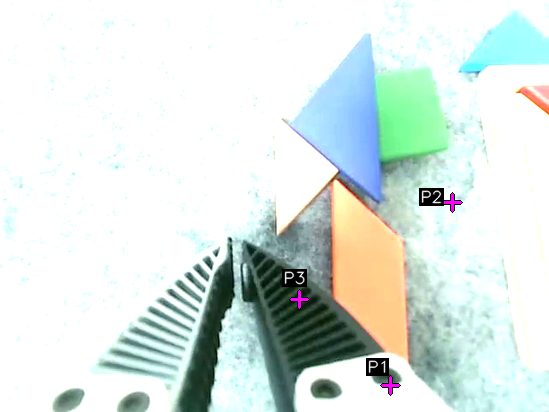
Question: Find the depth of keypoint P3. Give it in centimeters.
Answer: 10.2 cm.

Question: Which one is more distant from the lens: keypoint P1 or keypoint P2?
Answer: Keypoint P2.

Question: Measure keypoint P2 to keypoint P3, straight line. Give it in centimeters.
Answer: 8.0 cm.

